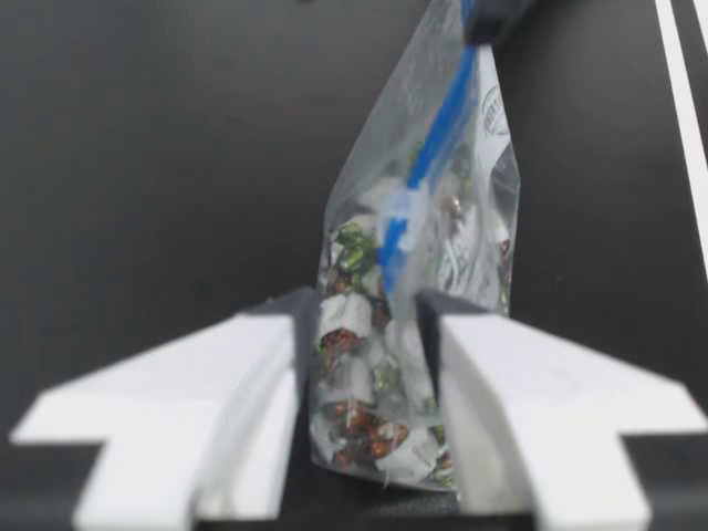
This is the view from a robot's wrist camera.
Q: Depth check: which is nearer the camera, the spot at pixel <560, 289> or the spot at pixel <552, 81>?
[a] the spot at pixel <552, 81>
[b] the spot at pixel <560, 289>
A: b
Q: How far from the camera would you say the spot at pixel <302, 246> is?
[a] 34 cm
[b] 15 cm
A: a
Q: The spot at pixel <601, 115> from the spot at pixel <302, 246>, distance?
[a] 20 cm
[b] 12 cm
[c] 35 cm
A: a
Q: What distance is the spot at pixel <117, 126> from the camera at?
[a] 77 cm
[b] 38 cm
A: b
